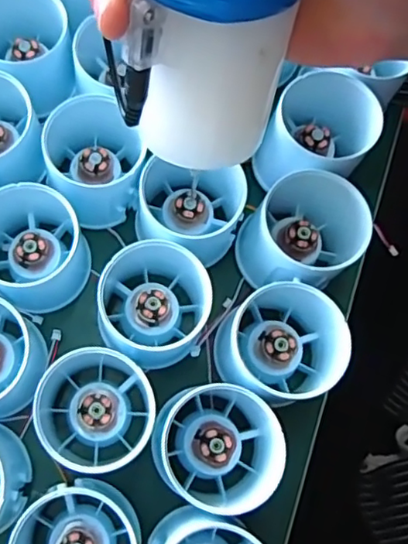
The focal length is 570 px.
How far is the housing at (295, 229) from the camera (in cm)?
28.7
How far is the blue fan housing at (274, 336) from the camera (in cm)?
27.1
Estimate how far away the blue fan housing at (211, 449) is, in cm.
25.7
